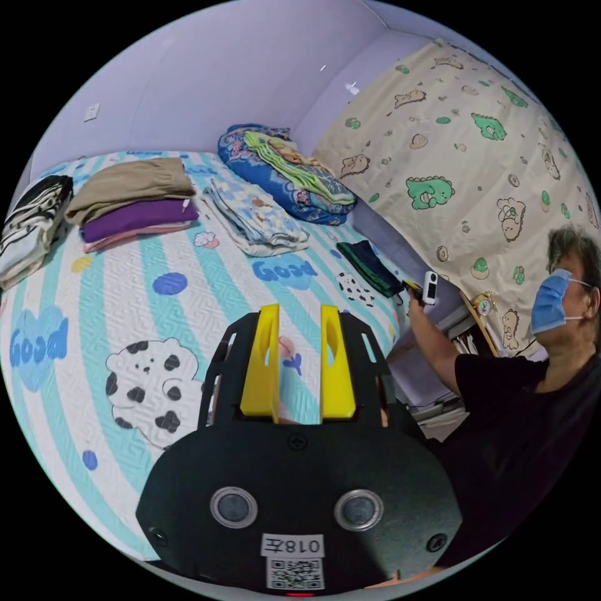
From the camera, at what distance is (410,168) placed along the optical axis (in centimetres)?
85.5

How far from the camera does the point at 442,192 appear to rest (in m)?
0.786

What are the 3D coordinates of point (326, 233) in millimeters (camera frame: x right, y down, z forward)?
(162, -504, 1151)

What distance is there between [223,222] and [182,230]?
180mm

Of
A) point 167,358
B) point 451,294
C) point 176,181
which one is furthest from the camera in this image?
point 451,294

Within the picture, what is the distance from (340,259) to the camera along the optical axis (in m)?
1.032

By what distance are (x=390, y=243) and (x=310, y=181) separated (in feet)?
2.538

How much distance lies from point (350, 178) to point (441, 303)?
3.893 feet

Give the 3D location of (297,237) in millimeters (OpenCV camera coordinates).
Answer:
(-25, -330, 810)

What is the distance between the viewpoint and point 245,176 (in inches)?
39.82

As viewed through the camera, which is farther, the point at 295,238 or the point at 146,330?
the point at 295,238

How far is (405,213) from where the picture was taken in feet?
3.270

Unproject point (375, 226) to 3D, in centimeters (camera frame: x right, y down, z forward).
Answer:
(58.8, -64.6, 128.4)

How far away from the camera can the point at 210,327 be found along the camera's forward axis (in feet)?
1.425

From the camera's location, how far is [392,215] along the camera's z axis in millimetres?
1061

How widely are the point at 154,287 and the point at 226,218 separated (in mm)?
434

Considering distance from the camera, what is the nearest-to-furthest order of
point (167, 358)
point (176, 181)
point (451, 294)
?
1. point (167, 358)
2. point (176, 181)
3. point (451, 294)

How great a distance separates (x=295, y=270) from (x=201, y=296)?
40.7 centimetres

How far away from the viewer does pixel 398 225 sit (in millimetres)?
1062

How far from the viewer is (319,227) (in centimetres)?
115.1

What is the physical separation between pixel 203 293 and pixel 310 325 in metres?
0.363

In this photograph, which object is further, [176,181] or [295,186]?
[295,186]

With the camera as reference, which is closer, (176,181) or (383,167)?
(176,181)
